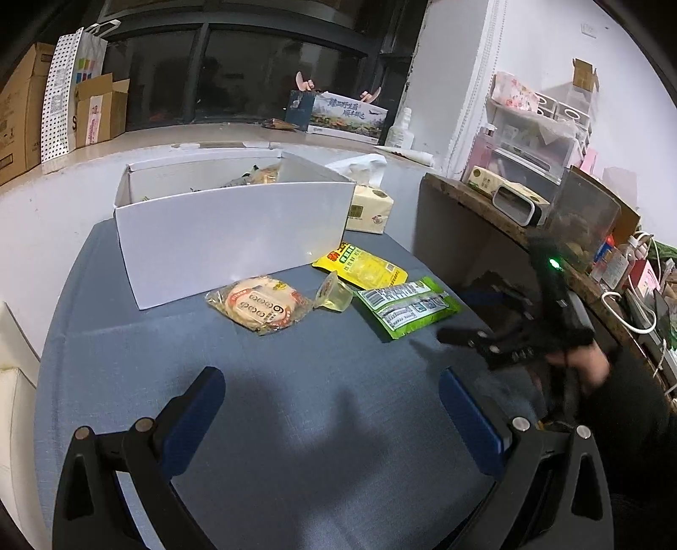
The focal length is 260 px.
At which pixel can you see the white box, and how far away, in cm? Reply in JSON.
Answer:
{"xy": [220, 241], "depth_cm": 24.9}

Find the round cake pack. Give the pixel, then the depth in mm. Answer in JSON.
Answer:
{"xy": [260, 309], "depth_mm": 246}

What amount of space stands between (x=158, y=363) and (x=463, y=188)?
793 mm

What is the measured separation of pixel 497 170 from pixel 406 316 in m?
0.80

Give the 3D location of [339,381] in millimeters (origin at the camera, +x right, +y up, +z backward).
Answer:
(5, -81, -227)

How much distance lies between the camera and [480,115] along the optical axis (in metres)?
0.61

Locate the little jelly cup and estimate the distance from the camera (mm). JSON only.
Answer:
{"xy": [337, 292], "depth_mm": 285}

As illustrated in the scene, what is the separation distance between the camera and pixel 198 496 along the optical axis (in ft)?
0.39

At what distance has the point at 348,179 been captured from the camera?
32.7 centimetres

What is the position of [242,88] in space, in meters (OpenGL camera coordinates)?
(-0.345, 0.771, -0.708)

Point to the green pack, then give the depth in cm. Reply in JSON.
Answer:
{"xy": [406, 307], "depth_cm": 29.5}

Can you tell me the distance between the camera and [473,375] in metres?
0.26

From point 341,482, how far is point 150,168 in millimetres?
458

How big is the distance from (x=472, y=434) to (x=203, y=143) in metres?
0.54

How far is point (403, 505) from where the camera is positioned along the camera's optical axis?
0.14 meters

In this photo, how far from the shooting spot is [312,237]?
0.33 m

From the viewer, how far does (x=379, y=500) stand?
14.6cm

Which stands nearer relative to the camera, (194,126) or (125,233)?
(125,233)

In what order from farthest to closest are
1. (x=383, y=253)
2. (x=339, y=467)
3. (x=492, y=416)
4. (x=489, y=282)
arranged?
(x=489, y=282)
(x=383, y=253)
(x=339, y=467)
(x=492, y=416)

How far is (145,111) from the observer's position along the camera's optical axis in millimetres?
575

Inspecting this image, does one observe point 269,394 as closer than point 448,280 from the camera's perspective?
Yes

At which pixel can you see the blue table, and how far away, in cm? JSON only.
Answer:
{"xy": [127, 360], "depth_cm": 17.9}

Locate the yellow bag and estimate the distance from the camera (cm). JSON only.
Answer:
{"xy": [362, 267], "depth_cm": 35.9}
